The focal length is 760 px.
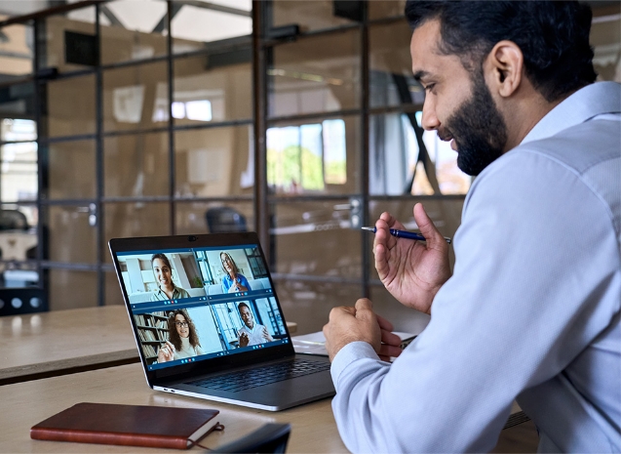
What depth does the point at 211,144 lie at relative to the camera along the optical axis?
5355 mm

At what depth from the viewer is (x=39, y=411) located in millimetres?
1239

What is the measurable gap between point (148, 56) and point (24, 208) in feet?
6.87

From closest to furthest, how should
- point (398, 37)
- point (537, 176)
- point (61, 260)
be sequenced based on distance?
point (537, 176) < point (398, 37) < point (61, 260)

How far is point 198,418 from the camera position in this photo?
109 cm

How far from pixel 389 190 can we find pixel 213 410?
335cm

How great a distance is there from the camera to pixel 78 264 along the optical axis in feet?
20.9

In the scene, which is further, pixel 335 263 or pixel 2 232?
pixel 2 232

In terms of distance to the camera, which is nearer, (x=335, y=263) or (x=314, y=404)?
(x=314, y=404)

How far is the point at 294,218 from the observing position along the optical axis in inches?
192

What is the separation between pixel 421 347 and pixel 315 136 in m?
3.90

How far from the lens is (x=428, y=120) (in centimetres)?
126

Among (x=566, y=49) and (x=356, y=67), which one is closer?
(x=566, y=49)

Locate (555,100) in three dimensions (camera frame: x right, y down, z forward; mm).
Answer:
(352, -182, 1090)

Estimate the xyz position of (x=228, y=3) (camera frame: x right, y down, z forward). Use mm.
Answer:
(-560, -1526, 5176)

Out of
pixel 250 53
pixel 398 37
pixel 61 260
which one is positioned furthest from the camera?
pixel 61 260

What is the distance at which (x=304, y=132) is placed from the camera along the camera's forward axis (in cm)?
479

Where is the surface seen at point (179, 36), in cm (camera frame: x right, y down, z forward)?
(-95, -138, 550)

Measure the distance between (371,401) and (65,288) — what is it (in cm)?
597

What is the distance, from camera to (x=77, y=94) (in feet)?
20.9

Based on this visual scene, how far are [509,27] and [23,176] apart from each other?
6.46 m

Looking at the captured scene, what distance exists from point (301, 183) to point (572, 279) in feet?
13.1

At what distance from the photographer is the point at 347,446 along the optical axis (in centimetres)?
102
